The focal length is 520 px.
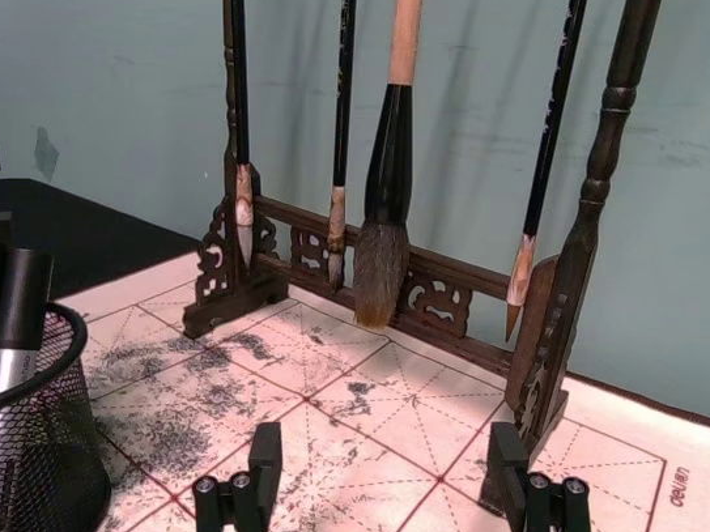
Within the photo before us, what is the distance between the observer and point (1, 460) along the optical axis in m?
0.20

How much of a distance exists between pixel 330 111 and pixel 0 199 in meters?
0.52

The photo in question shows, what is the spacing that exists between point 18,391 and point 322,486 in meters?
0.15

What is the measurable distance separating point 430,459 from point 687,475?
0.489ft

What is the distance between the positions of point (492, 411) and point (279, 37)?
1.171ft

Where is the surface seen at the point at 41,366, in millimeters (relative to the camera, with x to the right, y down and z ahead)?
(-153, 49, 251)

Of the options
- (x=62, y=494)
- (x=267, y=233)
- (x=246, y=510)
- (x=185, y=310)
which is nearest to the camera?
(x=246, y=510)

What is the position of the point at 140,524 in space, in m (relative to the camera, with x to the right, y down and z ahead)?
(-0.105, 0.127, 0.248)

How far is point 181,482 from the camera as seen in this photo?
10.72 inches

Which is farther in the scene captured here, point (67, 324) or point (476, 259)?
point (476, 259)

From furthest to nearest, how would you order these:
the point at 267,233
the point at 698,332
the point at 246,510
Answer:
the point at 267,233 > the point at 698,332 > the point at 246,510

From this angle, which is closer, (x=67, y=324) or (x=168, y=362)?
(x=67, y=324)

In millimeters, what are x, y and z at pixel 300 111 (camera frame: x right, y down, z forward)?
(-49, -139, 468)

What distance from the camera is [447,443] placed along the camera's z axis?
30.8 cm

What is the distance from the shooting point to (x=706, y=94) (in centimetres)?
29.6

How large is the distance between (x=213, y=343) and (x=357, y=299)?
5.70 inches

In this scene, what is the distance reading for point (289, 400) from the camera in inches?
13.31

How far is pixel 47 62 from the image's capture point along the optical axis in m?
0.67

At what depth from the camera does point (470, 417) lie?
1.087ft

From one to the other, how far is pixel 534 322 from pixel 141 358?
0.896 ft

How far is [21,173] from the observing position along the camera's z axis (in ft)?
2.65

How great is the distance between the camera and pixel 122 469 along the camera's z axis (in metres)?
0.28

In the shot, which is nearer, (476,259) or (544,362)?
(544,362)
